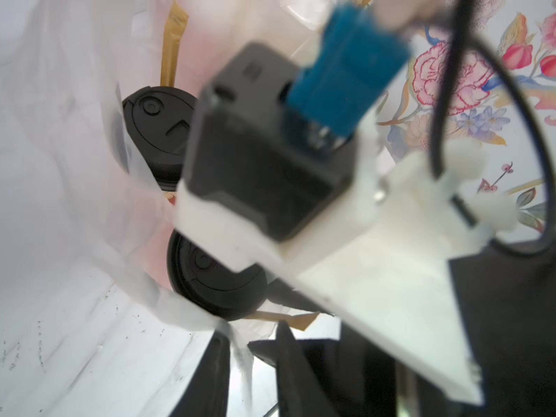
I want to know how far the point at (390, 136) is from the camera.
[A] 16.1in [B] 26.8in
[B]
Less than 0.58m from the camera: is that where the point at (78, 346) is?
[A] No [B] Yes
[B]
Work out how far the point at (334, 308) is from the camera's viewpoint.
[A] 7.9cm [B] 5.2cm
[A]
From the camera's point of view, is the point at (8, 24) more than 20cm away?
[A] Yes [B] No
[A]
